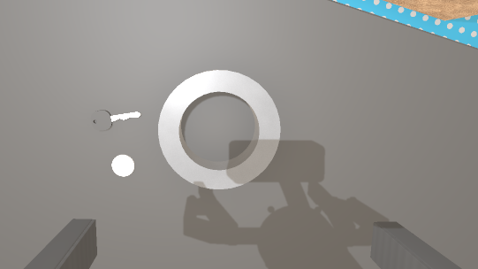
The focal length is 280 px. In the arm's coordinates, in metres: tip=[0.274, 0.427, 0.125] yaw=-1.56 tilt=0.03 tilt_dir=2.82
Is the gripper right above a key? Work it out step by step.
Key: pixel (108, 119)
Going straight down, the gripper lands at: (214, 116)
Gap right in the image ≈ -0.109 m
Gap up in the image ≈ -0.003 m
Image right, in the arm's axes = (cos(yaw), sin(yaw)) = (cos(-1.56), sin(-1.56)) = (0.011, -1.000)
Image up, in the arm's axes = (-sin(yaw), cos(yaw)) = (1.000, 0.011)
Move = gap right · image right + gap up · image up = -0.109 · (0.011, -1.000) + (-0.003) · (1.000, 0.011) = (-0.004, 0.109) m
New position = tip + move = (0.274, 0.427) + (-0.004, 0.109) = (0.270, 0.536) m
Distance to move = √((-0.004)² + 0.109²) = 0.109 m
Lined up (within 0.02 m)? 0.109 ≥ 0.02, so no
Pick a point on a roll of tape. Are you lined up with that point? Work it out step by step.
Roll of tape: pixel (228, 168)
Going straight down, the gripper lands at: (214, 116)
Gap right in the image ≈ 0.014 m
Gap up in the image ≈ -0.046 m
Image right, in the arm's axes = (cos(yaw), sin(yaw)) = (cos(-1.56), sin(-1.56)) = (0.011, -1.000)
Image up, in the arm's axes = (-sin(yaw), cos(yaw)) = (1.000, 0.011)
Move = gap right · image right + gap up · image up = 0.014 · (0.011, -1.000) + (-0.046) · (1.000, 0.011) = (-0.046, -0.015) m
New position = tip + move = (0.274, 0.427) + (-0.046, -0.015) = (0.228, 0.412) m
Distance to move = √((-0.046)² + (-0.015)²) = 0.048 m
Lined up (within 0.02 m)? 0.048 ≥ 0.02, so no
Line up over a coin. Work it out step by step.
Coin: pixel (123, 165)
Going straight down, the gripper lands at: (214, 116)
Gap right in the image ≈ -0.096 m
Gap up in the image ≈ -0.052 m
Image right, in the arm's axes = (cos(yaw), sin(yaw)) = (cos(-1.56), sin(-1.56)) = (0.011, -1.000)
Image up, in the arm's axes = (-sin(yaw), cos(yaw)) = (1.000, 0.011)
Move = gap right · image right + gap up · image up = -0.096 · (0.011, -1.000) + (-0.052) · (1.000, 0.011) = (-0.053, 0.095) m
New position = tip + move = (0.274, 0.427) + (-0.053, 0.095) = (0.221, 0.522) m
Distance to move = √((-0.053)² + 0.095²) = 0.109 m
Lined up before the move (within 0.02 m)? 0.109 ≥ 0.02, so no
